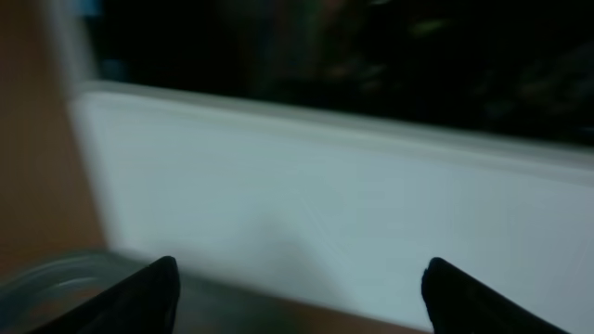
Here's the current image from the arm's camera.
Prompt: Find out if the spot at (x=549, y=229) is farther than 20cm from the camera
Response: yep

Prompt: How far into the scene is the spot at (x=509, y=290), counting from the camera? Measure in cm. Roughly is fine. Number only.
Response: 47

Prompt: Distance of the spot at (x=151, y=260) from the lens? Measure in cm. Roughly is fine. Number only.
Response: 66

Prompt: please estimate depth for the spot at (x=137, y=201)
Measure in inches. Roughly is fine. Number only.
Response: 23

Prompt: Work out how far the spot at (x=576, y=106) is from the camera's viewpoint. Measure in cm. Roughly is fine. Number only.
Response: 36

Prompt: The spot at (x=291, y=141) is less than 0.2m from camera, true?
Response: nope

